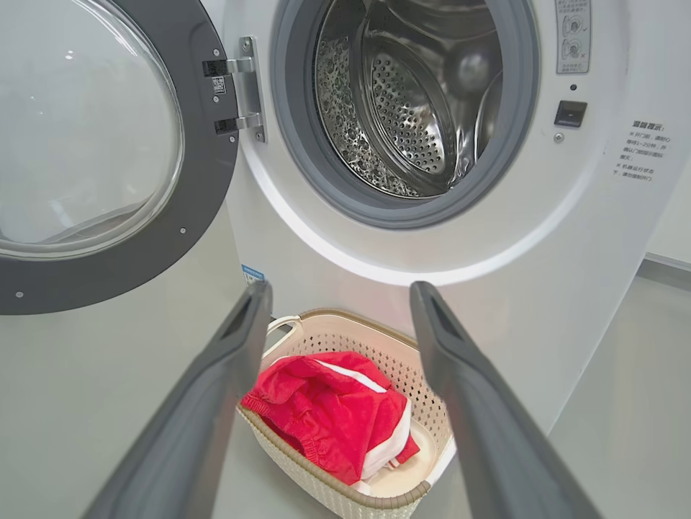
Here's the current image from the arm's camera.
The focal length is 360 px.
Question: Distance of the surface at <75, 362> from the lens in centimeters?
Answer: 63.9

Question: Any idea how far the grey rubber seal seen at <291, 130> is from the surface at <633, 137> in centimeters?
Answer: 36.9

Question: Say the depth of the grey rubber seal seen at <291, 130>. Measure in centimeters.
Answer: 48.0

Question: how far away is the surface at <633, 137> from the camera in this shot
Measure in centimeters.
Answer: 27.9

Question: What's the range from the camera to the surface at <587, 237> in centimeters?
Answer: 33.2

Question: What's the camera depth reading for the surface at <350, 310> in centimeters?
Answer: 55.9

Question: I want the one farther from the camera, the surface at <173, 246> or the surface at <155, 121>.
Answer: surface at <173, 246>

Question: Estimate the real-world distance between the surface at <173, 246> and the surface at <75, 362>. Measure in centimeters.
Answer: 39.3

